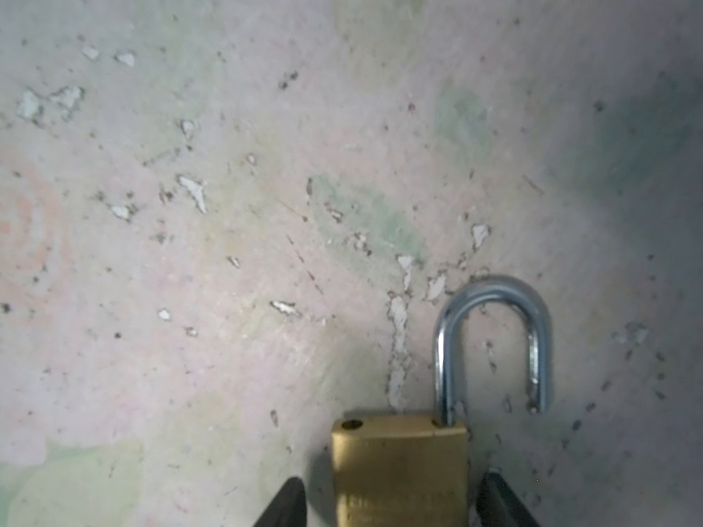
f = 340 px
> In gripper coordinates, how is the brass padlock at [401, 480] offset from the fingertips?
0.004 m right; 0.009 m up; 0.003 m back
